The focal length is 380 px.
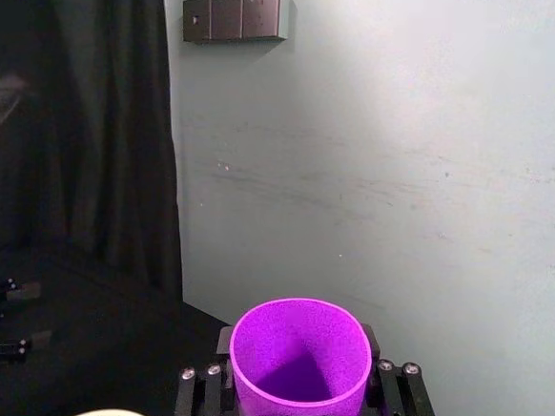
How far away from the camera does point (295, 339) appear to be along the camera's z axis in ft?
0.52

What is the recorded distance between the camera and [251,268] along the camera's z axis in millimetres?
965

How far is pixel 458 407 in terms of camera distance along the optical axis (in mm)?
751

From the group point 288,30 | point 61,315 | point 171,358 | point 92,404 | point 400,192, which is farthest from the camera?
point 288,30

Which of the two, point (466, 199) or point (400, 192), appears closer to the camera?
point (466, 199)

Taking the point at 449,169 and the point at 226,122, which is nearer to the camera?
the point at 449,169

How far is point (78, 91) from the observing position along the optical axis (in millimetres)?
855

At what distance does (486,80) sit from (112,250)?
91.2 centimetres

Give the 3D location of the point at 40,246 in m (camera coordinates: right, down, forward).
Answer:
(-0.532, 0.087, 0.828)

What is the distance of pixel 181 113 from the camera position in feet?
3.23

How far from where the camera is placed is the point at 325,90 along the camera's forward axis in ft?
2.46

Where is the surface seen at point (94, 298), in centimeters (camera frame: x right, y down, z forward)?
(-32.5, 16.0, 66.0)

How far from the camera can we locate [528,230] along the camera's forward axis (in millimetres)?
615

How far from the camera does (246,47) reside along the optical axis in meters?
0.83

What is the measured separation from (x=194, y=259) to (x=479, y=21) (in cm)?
86.3

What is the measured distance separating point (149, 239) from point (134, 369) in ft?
1.82

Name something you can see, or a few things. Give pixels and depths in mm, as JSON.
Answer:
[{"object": "cup", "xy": [298, 360], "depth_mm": 160}, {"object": "dark curtain", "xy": [71, 135], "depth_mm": 863}]

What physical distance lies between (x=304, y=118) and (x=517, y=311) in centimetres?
52.8
